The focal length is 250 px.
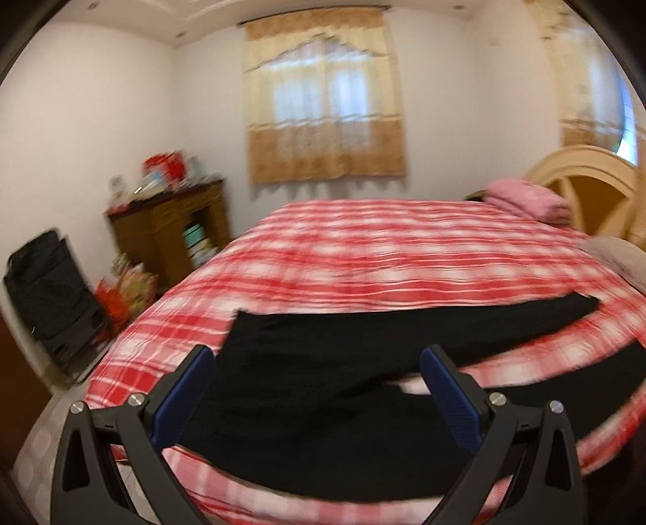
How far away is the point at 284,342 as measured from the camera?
347 millimetres

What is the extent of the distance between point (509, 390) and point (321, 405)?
0.24 meters

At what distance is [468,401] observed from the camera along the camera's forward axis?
6.8 cm

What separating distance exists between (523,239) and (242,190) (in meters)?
2.42

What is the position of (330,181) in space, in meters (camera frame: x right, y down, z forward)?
(0.142, -0.898, 2.281)

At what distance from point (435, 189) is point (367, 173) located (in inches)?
27.94

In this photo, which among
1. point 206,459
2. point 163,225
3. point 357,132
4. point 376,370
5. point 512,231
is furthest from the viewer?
point 357,132

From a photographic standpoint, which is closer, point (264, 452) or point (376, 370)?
point (264, 452)

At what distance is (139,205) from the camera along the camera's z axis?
1.38 m

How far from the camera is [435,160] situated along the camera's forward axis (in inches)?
80.30

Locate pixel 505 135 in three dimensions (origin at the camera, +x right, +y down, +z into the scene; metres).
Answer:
(1.733, -1.274, 1.489)

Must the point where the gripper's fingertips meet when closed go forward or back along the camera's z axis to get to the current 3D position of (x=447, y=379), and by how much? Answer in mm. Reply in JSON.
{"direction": "back", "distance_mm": 44}

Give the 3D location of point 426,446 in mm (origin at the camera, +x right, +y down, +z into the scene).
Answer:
(113, 177, 191)

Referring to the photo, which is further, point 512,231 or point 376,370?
point 512,231

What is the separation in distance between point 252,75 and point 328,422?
2.77 m

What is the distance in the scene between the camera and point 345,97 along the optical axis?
73.68 inches

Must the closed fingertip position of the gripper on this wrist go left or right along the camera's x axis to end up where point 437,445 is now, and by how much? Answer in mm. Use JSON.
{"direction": "right", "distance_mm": 126}

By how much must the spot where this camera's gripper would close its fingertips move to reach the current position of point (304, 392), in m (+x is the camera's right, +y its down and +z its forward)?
(-0.013, 0.102, 0.134)

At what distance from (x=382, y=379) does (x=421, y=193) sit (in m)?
2.35

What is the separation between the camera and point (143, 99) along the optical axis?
155.0cm

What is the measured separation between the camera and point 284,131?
2066 mm

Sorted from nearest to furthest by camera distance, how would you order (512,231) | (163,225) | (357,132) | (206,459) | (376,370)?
(206,459) < (376,370) < (512,231) < (163,225) < (357,132)

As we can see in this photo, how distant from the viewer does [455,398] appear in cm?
7.7

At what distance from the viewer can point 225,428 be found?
0.22m

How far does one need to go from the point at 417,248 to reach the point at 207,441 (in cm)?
67.0

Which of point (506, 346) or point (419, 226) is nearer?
point (506, 346)

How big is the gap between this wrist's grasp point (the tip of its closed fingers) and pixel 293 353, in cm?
20.7
